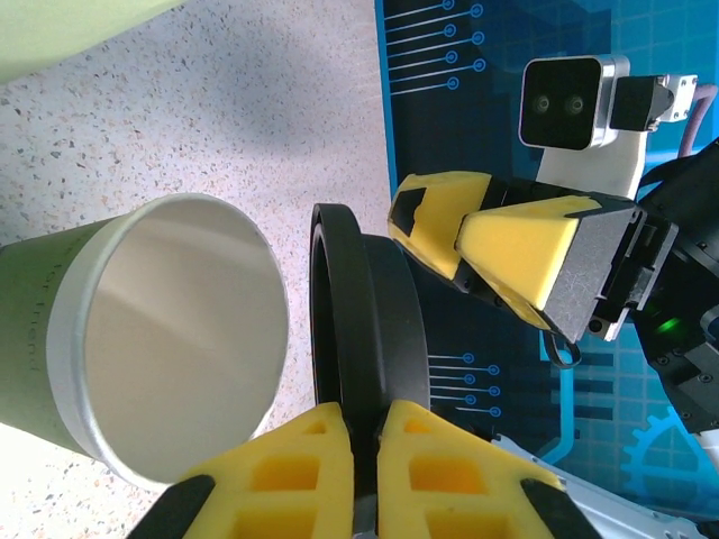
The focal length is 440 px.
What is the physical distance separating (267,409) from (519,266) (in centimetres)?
10.5

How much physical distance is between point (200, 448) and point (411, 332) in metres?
0.092

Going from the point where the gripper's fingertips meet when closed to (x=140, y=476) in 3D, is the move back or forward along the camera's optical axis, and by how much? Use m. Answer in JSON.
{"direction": "forward", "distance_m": 0.018}

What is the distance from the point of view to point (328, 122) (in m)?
0.461

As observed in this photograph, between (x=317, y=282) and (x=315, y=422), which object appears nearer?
(x=315, y=422)

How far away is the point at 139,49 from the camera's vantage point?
242 mm

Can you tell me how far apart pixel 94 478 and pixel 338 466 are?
0.207 metres

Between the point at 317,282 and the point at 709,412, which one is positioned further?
the point at 709,412

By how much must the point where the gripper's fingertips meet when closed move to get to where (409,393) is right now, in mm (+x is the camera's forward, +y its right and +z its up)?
(1, 9, 7)

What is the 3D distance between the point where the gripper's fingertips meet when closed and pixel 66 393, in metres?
0.069

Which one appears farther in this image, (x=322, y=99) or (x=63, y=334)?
(x=322, y=99)

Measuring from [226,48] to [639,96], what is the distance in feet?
0.861

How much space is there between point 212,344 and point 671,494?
2.495ft

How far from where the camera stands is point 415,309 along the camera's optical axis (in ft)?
0.329

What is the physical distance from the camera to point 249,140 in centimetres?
33.4

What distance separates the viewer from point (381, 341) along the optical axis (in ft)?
0.282

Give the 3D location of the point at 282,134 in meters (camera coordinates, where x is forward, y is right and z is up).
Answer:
(0.377, -0.066, 0.116)

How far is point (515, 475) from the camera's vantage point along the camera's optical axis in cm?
6.2

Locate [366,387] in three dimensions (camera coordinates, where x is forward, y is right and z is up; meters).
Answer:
(0.082, 0.001, -0.022)

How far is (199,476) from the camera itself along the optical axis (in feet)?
0.205

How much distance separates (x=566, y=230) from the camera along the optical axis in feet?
0.498

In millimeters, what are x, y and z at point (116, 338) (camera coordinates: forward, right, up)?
(195, -109, -31)

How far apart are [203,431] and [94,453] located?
0.167 feet

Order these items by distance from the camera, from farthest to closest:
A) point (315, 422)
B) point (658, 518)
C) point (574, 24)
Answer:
point (574, 24)
point (658, 518)
point (315, 422)

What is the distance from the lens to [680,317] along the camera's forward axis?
10.10 inches

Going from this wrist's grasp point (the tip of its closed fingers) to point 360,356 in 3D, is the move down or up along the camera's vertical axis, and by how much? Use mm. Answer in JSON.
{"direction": "up", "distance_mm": 17}

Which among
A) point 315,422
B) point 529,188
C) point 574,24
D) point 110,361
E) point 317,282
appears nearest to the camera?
point 315,422
